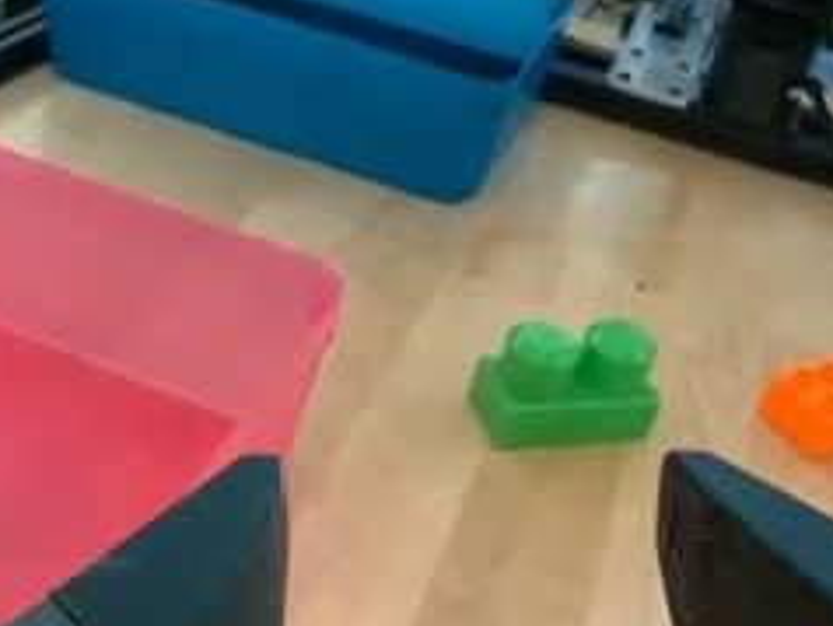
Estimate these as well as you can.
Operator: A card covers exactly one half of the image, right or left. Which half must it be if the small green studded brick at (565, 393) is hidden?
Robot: right
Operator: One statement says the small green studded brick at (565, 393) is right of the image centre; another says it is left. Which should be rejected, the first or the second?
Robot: the second
